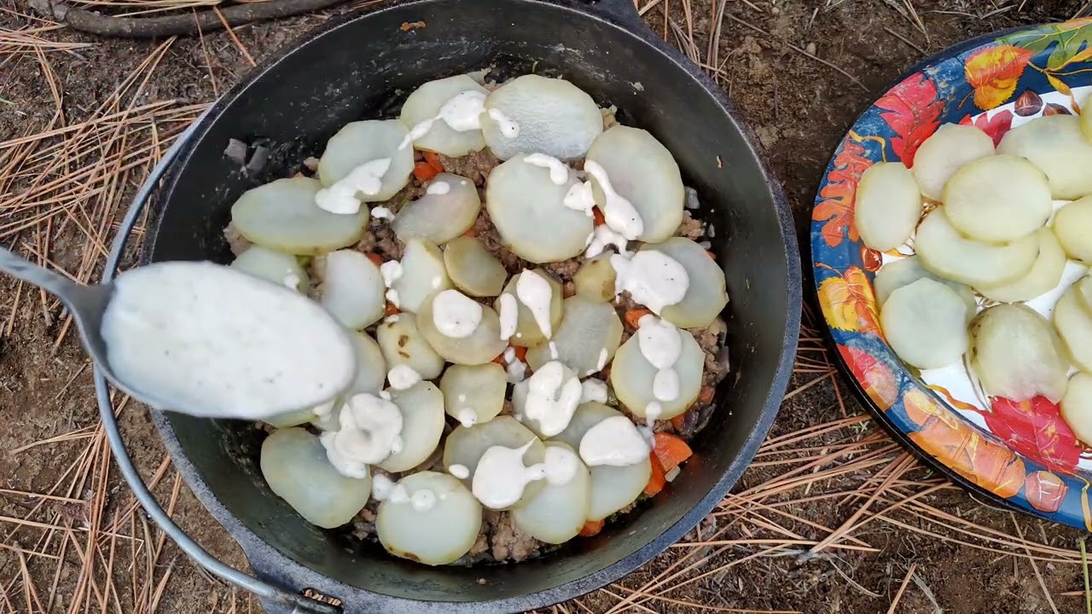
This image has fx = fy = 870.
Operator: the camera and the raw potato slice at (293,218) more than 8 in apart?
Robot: Yes
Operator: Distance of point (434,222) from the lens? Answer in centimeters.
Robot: 43.8 cm
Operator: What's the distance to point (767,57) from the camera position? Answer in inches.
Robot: 22.0 in
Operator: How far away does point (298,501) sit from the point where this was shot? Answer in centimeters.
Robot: 40.9 cm
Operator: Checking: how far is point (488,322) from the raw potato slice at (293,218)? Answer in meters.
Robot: 0.110 m
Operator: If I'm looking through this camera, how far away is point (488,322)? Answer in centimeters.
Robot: 41.9 cm
